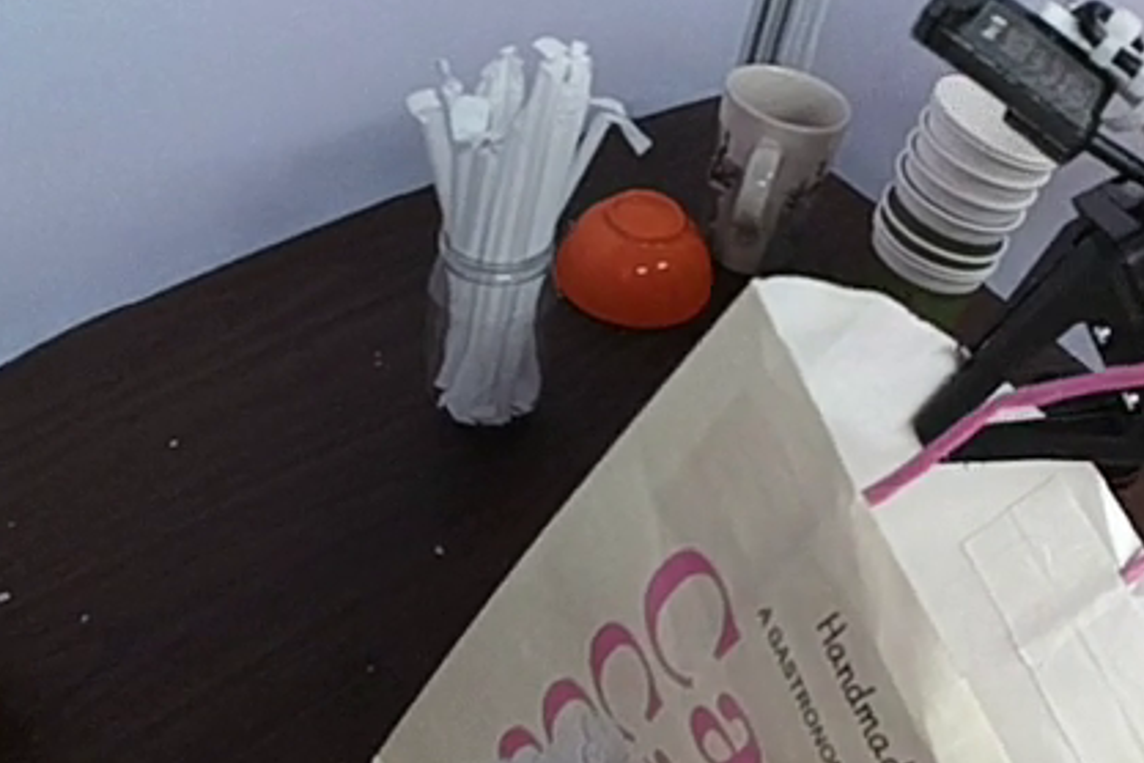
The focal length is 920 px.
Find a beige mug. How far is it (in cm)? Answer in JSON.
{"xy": [750, 240], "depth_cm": 66.5}
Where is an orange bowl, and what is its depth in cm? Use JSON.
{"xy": [632, 264], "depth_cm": 61.3}
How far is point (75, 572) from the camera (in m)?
0.42
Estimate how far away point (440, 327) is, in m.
0.50
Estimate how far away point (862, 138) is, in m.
0.86
